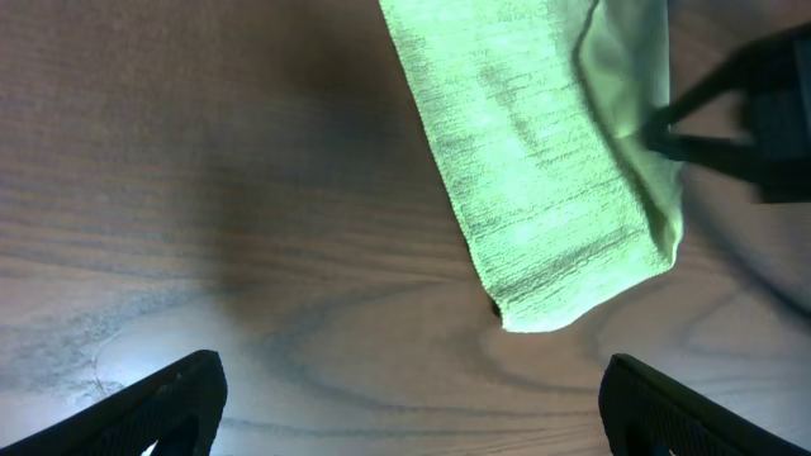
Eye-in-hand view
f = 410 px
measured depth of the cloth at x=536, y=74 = 28 cm
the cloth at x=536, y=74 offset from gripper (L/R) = 9 cm to the right
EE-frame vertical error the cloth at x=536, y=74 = 4 cm up
